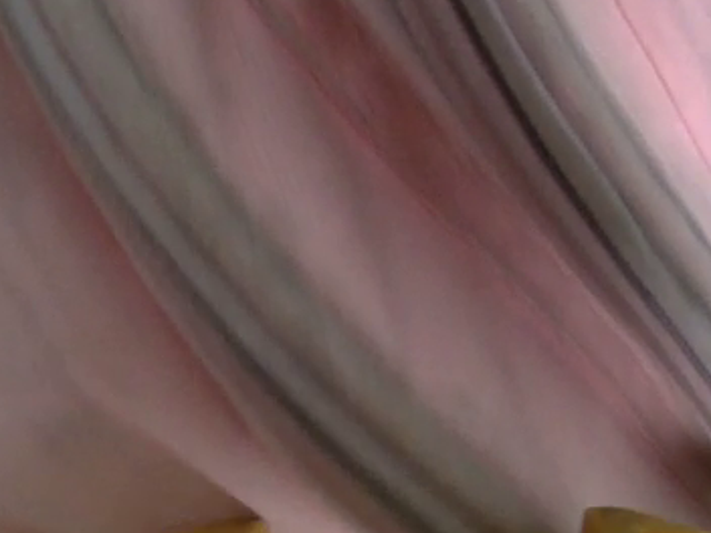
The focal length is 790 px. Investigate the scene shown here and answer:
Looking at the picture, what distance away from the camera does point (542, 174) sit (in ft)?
0.25

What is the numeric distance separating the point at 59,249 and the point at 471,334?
0.04 metres

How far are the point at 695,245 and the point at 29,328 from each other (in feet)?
0.23

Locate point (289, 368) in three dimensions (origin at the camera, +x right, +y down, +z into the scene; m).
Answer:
(-0.007, 0.010, 0.081)

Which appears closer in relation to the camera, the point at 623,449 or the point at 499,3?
the point at 499,3

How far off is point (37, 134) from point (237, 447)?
38 millimetres

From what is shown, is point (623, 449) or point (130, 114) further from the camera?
point (623, 449)

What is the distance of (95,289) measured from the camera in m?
0.08

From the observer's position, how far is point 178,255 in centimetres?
7.7

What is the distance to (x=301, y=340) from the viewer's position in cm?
8.1

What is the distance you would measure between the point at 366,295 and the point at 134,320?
2.4 cm

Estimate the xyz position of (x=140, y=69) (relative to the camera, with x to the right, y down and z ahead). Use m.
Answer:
(-0.019, -0.017, 0.071)

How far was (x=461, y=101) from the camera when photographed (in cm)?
7.5

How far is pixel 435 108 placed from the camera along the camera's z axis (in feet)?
0.25

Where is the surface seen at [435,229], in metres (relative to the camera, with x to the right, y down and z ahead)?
(0.009, -0.004, 0.084)

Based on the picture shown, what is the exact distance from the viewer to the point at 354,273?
8.1cm

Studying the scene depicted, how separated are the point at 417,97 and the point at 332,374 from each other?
0.03 metres

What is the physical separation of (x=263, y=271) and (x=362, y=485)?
0.088 ft

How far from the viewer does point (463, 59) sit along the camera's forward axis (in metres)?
0.07

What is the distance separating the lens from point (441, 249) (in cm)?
8.5

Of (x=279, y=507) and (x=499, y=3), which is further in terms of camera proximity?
(x=279, y=507)
